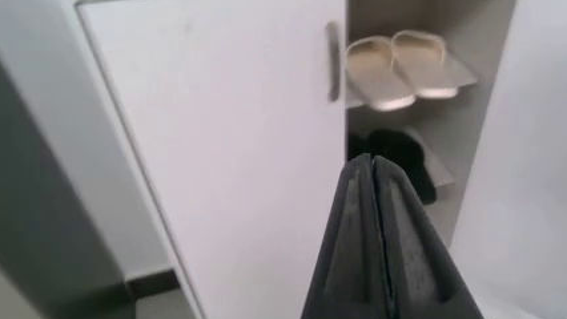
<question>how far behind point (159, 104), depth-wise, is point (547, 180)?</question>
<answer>approximately 0.131 m</answer>
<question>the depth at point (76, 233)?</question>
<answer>approximately 0.832 m</answer>
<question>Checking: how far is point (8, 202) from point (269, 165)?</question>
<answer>approximately 0.351 m</answer>
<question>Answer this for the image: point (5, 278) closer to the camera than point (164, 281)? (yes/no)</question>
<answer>yes</answer>
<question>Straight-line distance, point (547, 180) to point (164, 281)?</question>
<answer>approximately 0.865 m</answer>
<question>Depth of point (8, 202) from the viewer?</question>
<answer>approximately 0.618 m</answer>
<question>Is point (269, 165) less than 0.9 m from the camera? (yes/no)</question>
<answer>yes</answer>
